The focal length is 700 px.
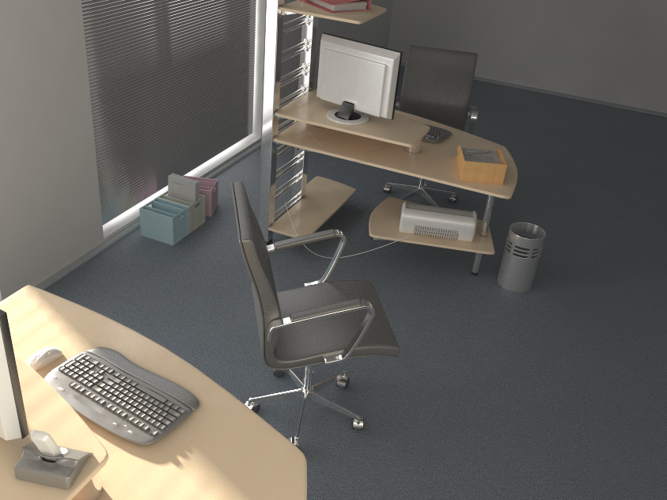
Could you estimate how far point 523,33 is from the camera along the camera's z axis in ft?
25.1

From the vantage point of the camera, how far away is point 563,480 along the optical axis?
299 cm

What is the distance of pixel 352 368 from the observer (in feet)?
11.5

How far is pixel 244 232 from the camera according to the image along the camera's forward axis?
2468 millimetres

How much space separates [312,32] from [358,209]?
1.33 m

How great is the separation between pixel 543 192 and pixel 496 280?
4.86 ft

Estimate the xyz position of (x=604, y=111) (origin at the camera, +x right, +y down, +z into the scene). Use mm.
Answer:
(2830, -1441, 7402)

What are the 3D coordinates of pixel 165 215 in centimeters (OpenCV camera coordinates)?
(-105, -21, 434)

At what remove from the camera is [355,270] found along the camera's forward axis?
14.1 ft

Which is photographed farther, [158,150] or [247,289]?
[158,150]

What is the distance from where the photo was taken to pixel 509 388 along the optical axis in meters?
3.47

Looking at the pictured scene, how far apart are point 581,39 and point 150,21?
4981 millimetres

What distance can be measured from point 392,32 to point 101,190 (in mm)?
5006

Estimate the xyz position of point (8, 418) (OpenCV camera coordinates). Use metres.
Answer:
(-0.78, 0.41, 1.67)

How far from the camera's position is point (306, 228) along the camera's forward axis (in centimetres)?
442

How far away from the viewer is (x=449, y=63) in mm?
4920

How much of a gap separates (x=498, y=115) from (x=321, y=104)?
336 centimetres

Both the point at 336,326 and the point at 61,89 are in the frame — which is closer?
the point at 336,326

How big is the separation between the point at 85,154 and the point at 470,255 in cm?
244

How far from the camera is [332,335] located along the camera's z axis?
2.84m

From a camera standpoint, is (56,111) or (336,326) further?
(56,111)

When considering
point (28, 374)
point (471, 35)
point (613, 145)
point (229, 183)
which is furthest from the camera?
point (471, 35)

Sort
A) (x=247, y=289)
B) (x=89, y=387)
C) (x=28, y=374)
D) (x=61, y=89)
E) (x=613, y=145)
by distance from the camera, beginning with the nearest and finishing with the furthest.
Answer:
(x=28, y=374)
(x=89, y=387)
(x=61, y=89)
(x=247, y=289)
(x=613, y=145)
